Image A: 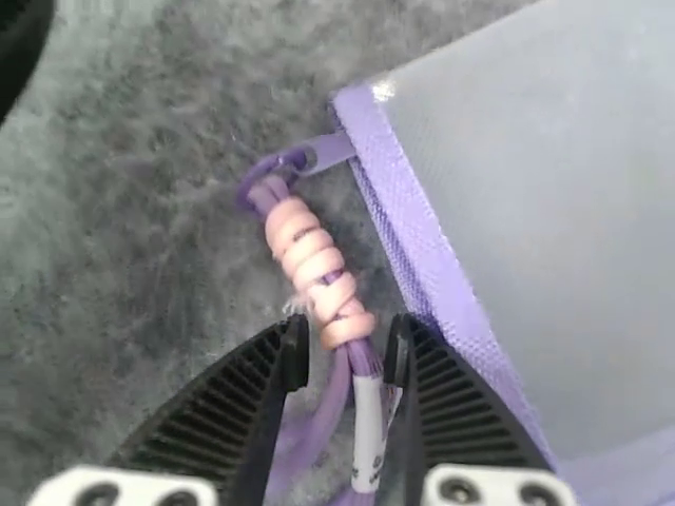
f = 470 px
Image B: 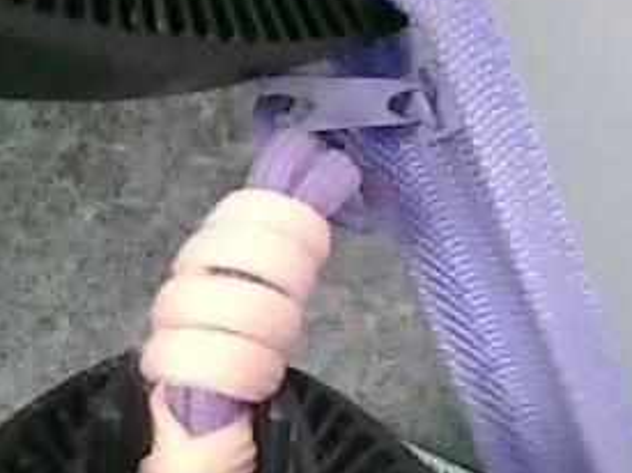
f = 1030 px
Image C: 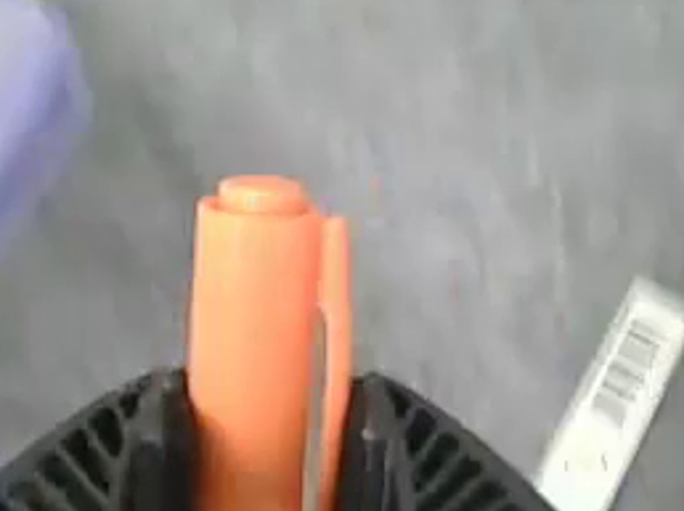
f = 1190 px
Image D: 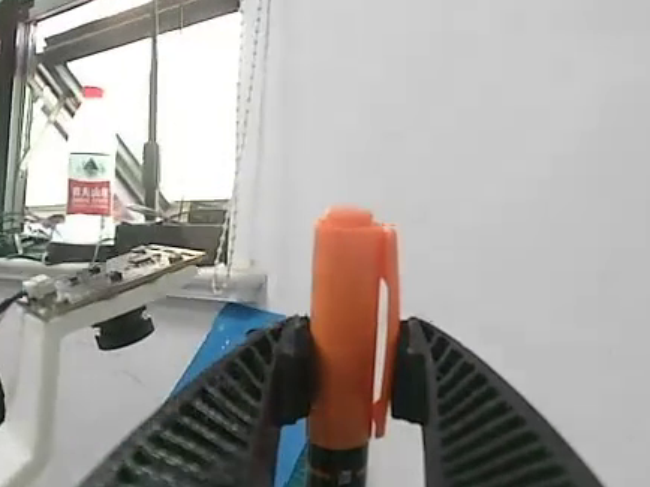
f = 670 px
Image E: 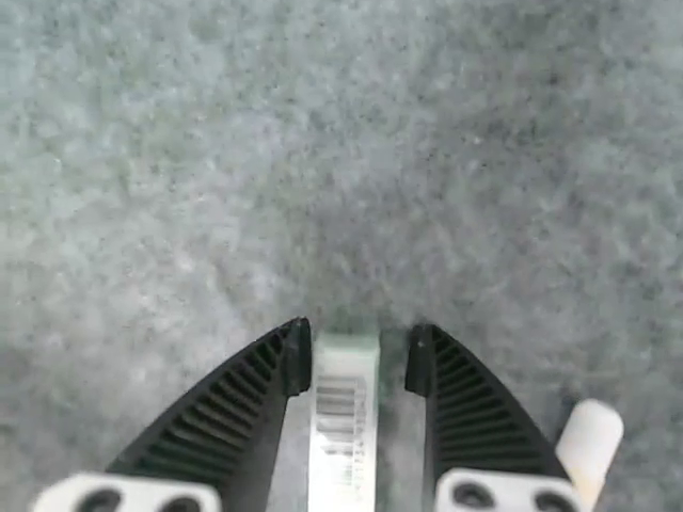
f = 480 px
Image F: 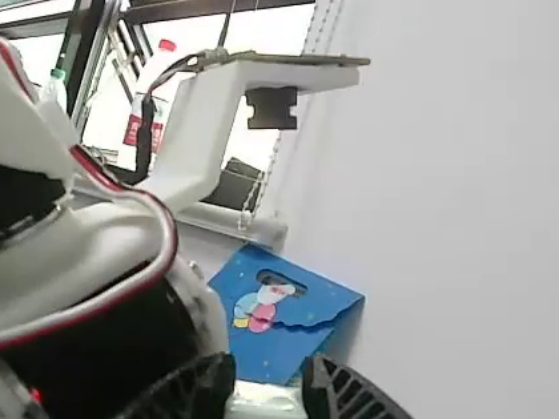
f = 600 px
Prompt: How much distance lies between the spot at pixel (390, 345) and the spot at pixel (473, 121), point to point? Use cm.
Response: 22.5cm.

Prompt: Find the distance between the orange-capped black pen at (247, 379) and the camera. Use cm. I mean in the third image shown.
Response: 12.2cm.

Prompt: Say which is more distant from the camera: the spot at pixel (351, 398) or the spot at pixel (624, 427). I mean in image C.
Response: The spot at pixel (624, 427).

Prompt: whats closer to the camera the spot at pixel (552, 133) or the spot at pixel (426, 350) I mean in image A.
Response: The spot at pixel (426, 350).

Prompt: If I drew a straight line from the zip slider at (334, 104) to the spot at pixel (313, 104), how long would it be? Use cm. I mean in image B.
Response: 0.3cm.

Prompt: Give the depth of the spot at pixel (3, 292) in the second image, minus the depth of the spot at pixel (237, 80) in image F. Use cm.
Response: 8.5cm.

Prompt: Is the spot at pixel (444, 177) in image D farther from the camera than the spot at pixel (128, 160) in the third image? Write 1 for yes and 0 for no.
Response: 1

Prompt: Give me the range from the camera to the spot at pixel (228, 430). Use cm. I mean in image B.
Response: 11.9cm.

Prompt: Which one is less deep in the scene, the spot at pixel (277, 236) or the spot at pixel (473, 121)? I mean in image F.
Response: The spot at pixel (473, 121).

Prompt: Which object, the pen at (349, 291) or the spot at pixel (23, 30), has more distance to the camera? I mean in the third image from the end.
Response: The spot at pixel (23, 30).

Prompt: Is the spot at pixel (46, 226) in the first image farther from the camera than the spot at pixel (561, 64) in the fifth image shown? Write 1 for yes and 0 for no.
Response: 1

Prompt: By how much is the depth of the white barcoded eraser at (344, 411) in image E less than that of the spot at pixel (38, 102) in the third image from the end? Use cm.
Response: 141.8cm.

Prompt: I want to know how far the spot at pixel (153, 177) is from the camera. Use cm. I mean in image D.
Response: 106.1cm.

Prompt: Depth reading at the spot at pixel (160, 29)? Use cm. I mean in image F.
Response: 144.2cm.

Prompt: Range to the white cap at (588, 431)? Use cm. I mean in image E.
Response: 11.1cm.

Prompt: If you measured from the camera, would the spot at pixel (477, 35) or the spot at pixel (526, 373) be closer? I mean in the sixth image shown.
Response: The spot at pixel (526, 373).

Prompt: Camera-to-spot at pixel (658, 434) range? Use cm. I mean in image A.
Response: 13.6cm.

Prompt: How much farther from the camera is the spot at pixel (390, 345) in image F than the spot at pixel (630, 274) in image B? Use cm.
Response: 32.9cm.

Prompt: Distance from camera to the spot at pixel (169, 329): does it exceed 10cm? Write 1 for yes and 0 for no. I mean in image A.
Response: 1

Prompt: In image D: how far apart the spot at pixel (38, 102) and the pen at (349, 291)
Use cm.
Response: 157.8cm.

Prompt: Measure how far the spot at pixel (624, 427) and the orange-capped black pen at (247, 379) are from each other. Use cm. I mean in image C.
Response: 19.0cm.

